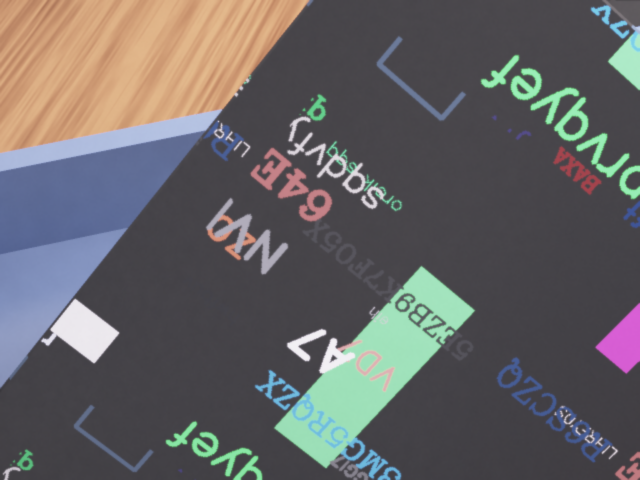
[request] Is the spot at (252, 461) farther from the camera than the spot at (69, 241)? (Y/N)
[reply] N.
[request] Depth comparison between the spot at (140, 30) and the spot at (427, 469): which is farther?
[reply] The spot at (140, 30) is the more distant one.
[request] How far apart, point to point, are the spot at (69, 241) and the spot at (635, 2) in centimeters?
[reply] Around 39.1 centimetres, point to point.
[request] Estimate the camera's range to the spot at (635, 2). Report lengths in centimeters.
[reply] The camera is 54.3 centimetres from the spot at (635, 2).
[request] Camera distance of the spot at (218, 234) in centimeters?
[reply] It's 21.9 centimetres away.
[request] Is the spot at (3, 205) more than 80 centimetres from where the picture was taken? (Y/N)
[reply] N.
